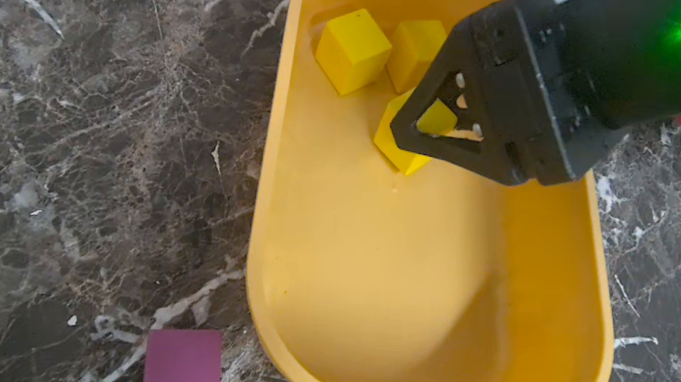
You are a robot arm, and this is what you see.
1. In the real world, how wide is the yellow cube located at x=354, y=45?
4.0cm.
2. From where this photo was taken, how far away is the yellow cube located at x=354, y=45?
27.5cm.
